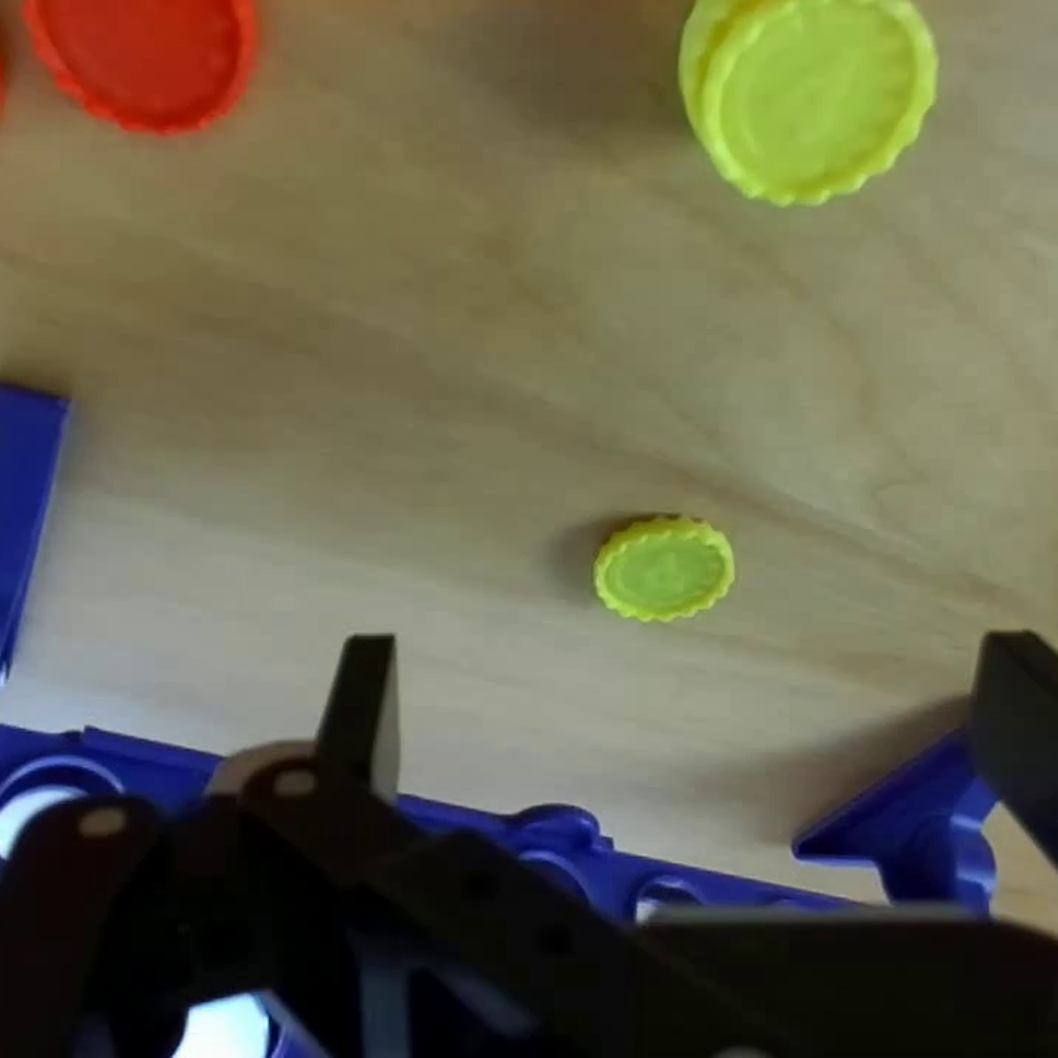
<question>In the camera's frame, with x right, y down, z forward, what is the (x, y, z) position of the lone round yellow plastic disc in m?</question>
<answer>(0.040, 0.008, 0.246)</answer>
